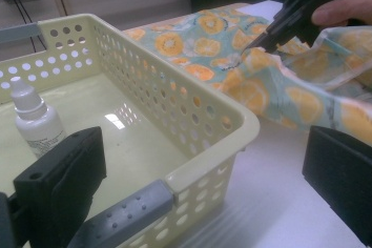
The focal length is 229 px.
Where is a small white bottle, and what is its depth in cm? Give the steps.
Position in the image: (36, 121)
Endpoints: (16, 124), (45, 104)
Apparent size = √((45 - 16)² + (124 - 104)²) = 35 px
Physical size ≈ 2.6 cm
Depth = focal length × physical size / apparent size = 229 × 2.6 / 35 = 17.0 cm
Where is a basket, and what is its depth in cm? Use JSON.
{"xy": [168, 85], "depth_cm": 19.2}
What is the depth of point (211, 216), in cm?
17.4
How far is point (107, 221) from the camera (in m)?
0.081
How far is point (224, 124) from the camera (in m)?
0.149
